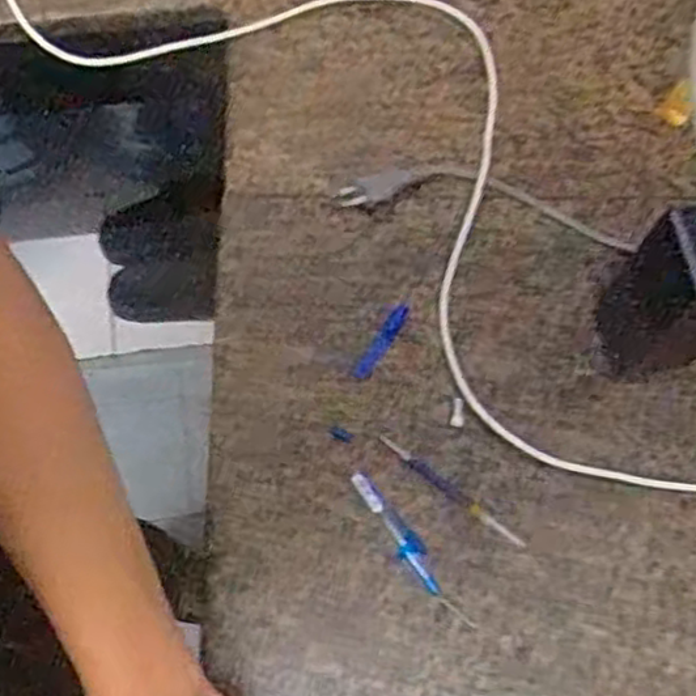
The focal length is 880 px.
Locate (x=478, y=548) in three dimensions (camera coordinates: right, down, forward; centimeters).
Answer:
(7.7, 11.9, 51.8)

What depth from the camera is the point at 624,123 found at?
0.623m

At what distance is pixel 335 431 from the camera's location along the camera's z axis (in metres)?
0.540

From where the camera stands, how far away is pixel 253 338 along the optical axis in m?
0.563

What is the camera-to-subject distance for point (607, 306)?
22.46 inches

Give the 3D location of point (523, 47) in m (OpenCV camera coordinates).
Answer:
(0.125, -0.214, 0.644)

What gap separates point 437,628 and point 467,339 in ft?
0.591

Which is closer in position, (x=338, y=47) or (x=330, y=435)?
(x=330, y=435)

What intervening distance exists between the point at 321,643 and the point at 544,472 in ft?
0.551

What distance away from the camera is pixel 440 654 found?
497 mm

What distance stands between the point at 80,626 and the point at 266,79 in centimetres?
40.4

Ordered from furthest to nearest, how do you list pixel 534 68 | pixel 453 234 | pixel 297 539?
pixel 534 68 > pixel 453 234 > pixel 297 539

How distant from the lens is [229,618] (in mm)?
500

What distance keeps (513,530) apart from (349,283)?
18.8 centimetres

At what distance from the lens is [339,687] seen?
49.0cm

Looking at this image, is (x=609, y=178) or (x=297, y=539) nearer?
(x=297, y=539)

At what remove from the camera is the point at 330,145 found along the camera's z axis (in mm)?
614

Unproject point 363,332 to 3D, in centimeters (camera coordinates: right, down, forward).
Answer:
(0.9, -0.9, 56.6)

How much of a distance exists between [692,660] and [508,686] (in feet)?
0.350

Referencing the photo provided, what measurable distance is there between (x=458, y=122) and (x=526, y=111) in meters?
0.051

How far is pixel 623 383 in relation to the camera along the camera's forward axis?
1.819ft

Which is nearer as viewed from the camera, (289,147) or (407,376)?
(407,376)

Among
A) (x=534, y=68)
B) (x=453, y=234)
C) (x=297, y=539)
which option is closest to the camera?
(x=297, y=539)
